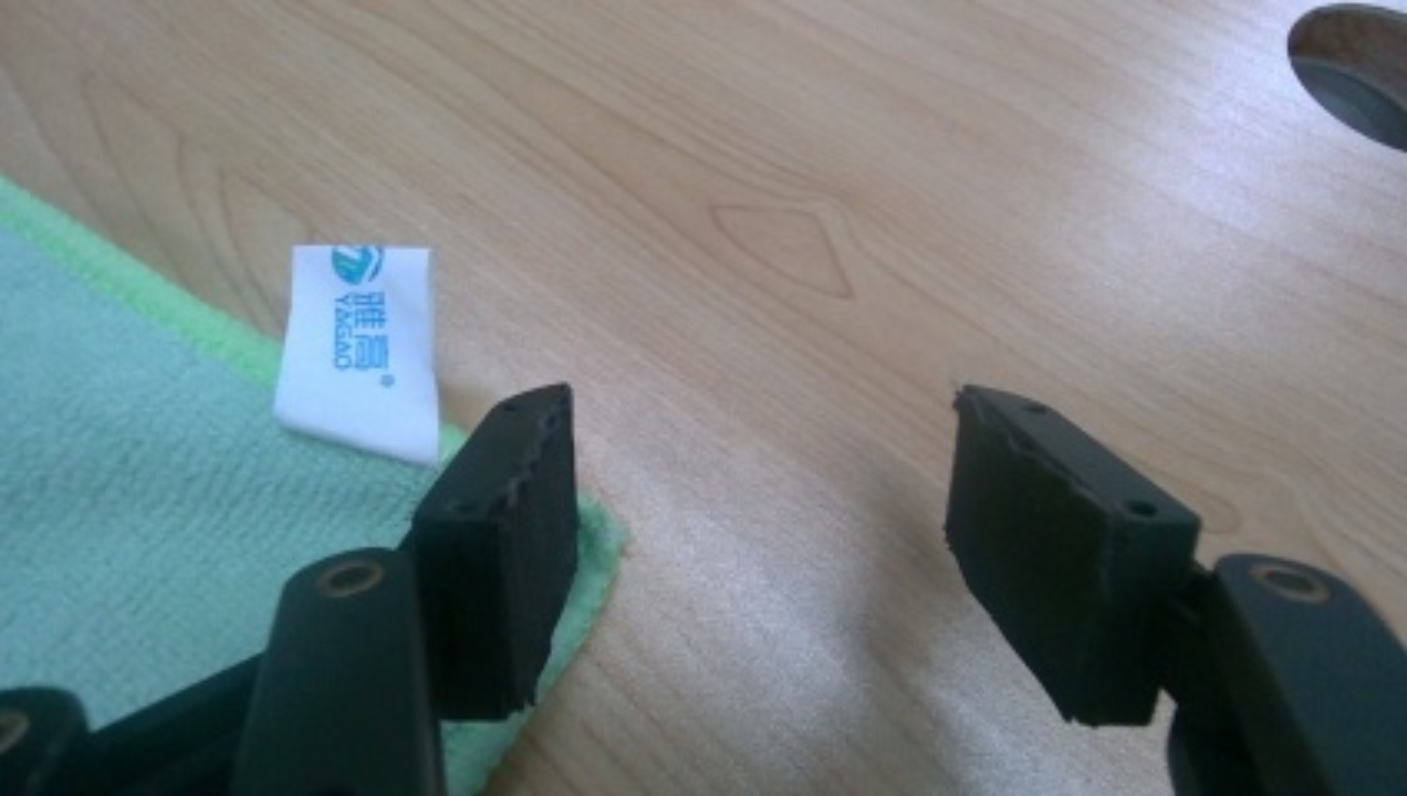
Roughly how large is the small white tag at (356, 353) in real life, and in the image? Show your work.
Actual size ≈ 3.0 cm
Edge pixels: (356, 247), (356, 446)
Size in pixels = 446 − 247 = 199 px
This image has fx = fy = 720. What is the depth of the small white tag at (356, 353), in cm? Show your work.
Distance from the camera = focal length × actual size / size in pixels = 720 × 3.0 / 199 = 10.9 cm
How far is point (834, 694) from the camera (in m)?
0.104
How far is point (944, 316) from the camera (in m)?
0.132
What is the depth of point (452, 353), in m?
0.122
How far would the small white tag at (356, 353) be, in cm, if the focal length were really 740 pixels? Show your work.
Distance from the camera = focal length × actual size / size in pixels = 740 × 3.0 / 199 = 11.2 cm
